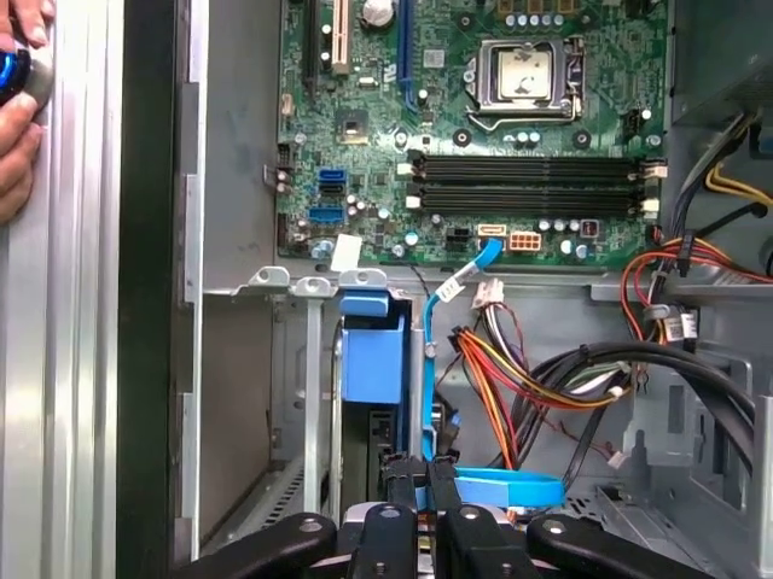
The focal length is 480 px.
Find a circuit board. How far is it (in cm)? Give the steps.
Location: (412, 139)
Edge pixels: (279, 126), (662, 135)
Size in the image = √((662 − 279)² + (135 − 126)²) = 383 px
Real size ≈ 24.9 cm
Depth = focal length × real size ÷ size in the image = 480 × 24.9 ÷ 383 = 31.2 cm
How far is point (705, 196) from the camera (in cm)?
31.0
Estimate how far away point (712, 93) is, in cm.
26.9
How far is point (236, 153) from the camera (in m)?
0.262
